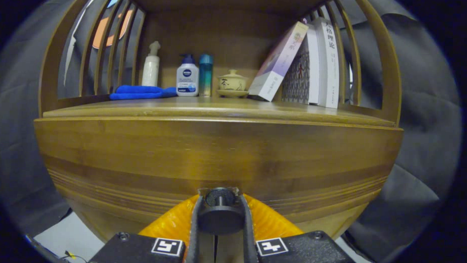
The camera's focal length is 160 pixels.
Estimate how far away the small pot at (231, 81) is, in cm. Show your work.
True size ≈ 7.9 cm
Edge pixels: (218, 80), (246, 80)
Apparent size = 246 - 218 = 28 px
Depth = focal length × true size / apparent size = 160 × 7.9 / 28 = 45.1 cm
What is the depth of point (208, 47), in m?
0.45
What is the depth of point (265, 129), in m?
0.13
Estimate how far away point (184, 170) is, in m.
0.14
